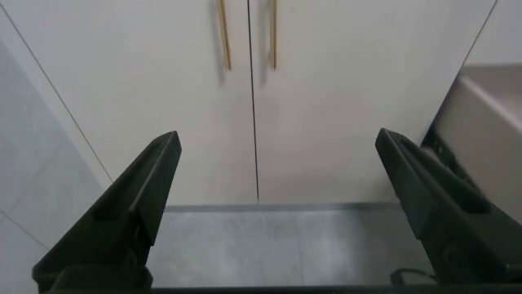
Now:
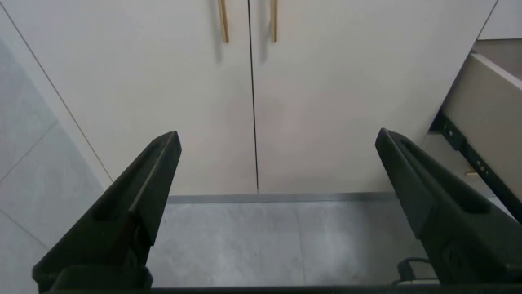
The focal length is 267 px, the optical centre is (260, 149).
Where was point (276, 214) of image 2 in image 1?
[275, 222]
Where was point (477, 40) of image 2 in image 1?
[465, 64]
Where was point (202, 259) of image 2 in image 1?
[205, 266]
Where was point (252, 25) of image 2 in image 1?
[253, 51]
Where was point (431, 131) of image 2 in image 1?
[423, 146]
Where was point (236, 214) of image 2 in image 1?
[237, 222]
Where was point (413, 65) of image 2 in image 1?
[404, 87]
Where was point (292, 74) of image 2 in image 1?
[291, 95]
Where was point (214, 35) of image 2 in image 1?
[217, 59]
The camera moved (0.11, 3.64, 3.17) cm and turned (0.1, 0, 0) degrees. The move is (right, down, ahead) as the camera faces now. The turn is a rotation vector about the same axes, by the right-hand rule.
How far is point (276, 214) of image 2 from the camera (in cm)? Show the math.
In image 1: (275, 222)
Lens distortion: small
Corrected for the turn = (275, 222) rotated by (-0.1, 0, 0) degrees = (275, 223)
Shift in y = 223 - 214 = 9 px, too small to triangulate
Depth ≈ 83.5 cm
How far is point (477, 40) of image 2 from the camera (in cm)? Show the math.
In image 1: (465, 64)
Lens distortion: small
Corrected for the turn = (465, 64) rotated by (-0.1, 0, 0) degrees = (465, 65)
Shift in y = 65 - 40 = 25 px
Pixels from centre = 65 - 149 = -84 px
Depth = (focal length · move down - pixels from centre · move ahead) / shift = (267 · 3.64 - (-84) · 3.17) / 25 = (971.88 - (-266.28)) / 25 = 1238.16 / 25 = 49.5 cm
